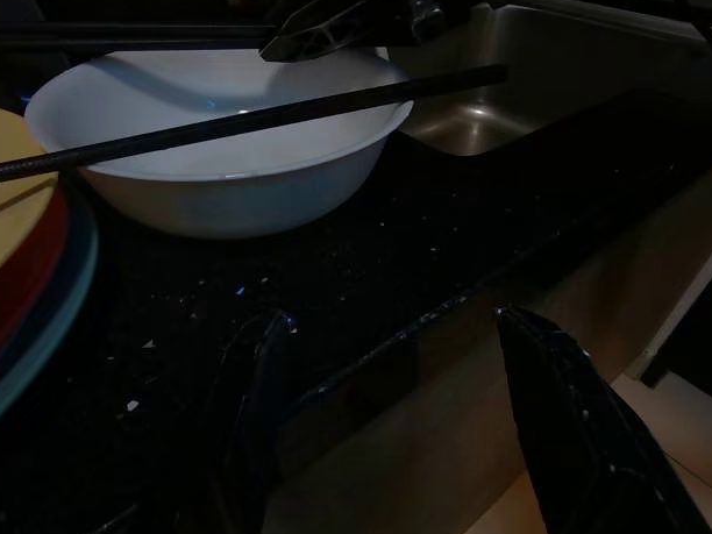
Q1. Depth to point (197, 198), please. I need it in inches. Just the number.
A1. 6.2

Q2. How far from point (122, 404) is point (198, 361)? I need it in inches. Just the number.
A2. 1.0

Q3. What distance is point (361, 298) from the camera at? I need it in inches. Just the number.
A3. 7.0

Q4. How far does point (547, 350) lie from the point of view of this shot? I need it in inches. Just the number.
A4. 3.4

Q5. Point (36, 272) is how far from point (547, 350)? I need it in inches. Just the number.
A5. 5.6

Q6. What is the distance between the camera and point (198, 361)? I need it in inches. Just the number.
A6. 6.1

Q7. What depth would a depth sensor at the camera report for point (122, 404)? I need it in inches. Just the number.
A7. 5.6

